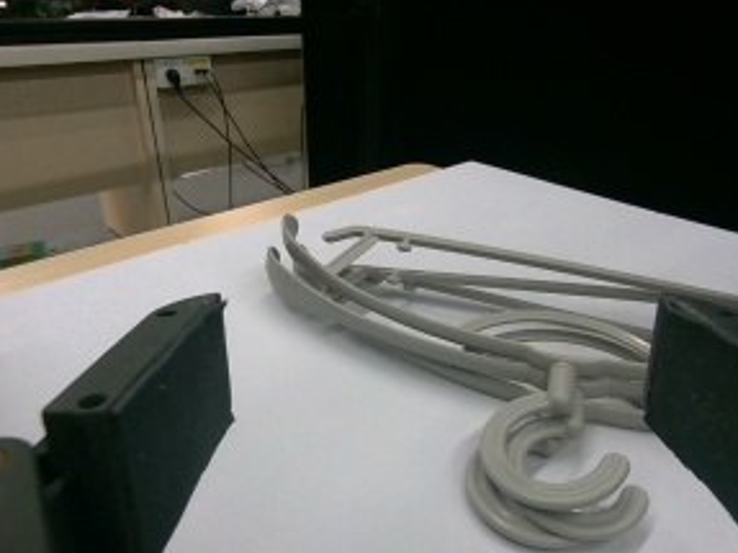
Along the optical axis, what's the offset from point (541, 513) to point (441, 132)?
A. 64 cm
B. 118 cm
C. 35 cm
B. 118 cm
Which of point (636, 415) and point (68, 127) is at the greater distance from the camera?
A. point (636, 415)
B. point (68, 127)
B. point (68, 127)
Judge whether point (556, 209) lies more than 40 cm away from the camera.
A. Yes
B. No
A. Yes
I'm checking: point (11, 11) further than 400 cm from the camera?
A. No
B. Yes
A. No
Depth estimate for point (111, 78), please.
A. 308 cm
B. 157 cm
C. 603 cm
B. 157 cm
